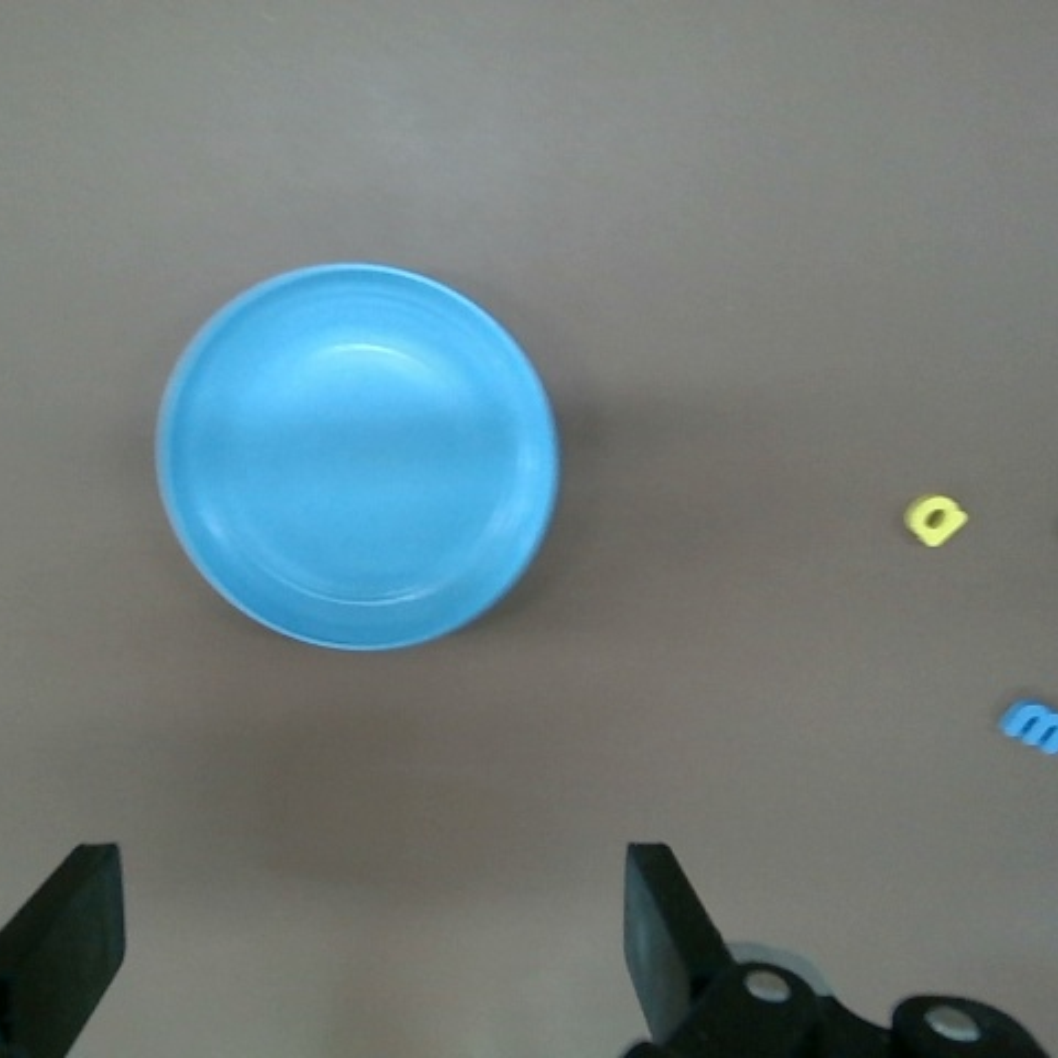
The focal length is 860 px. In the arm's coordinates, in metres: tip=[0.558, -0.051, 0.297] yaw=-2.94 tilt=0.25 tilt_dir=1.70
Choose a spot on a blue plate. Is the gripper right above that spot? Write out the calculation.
Blue plate: pixel (358, 430)
Spot straight below the gripper: (419, 468)
Gap right in the image ~ -0.031 m
Gap up in the image ~ 0.020 m
Image right, in the arm's axes = (cos(yaw), sin(yaw)) = (cos(-2.94), sin(-2.94)) = (-0.980, -0.200)
Image up, in the arm's axes = (-sin(yaw), cos(yaw)) = (0.200, -0.980)
Move = gap right * image right + gap up * image up = -0.031 * (-0.980, -0.200) + 0.020 * (0.200, -0.980) = (0.034, -0.013) m
Target = tip + move = (0.558, -0.051) + (0.034, -0.013) = (0.592, -0.064) m
Length of the move = sqrt(0.034**2 + (-0.013)**2) = 0.036 m
Lined up (within 0.02 m)? 0.036 >= 0.02, so no
